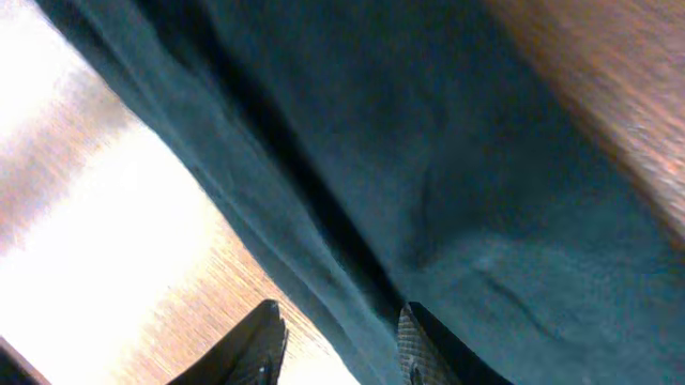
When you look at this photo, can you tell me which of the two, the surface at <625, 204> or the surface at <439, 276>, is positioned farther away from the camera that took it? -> surface at <439, 276>
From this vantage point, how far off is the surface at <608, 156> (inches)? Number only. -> 3.6
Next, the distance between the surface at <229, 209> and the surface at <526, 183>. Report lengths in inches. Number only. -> 4.2
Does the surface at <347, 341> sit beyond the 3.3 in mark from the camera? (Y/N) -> Y
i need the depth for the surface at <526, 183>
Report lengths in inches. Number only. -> 3.8
